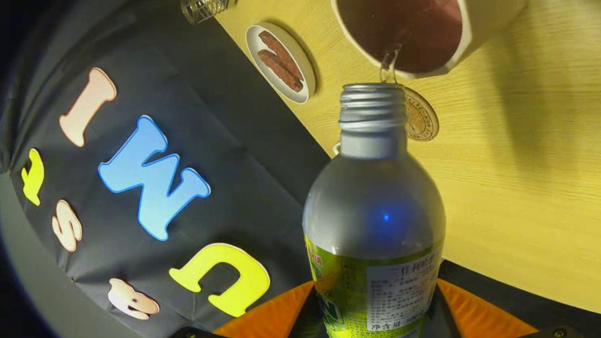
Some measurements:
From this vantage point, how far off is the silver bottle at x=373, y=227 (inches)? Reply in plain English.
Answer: In this image, the depth of the silver bottle at x=373, y=227 is roughly 3.3 in.
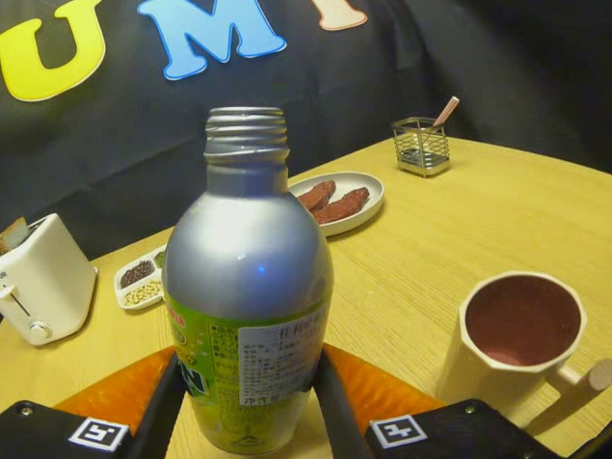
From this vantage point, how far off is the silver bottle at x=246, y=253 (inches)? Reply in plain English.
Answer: In this image, the depth of the silver bottle at x=246, y=253 is roughly 3.4 in.
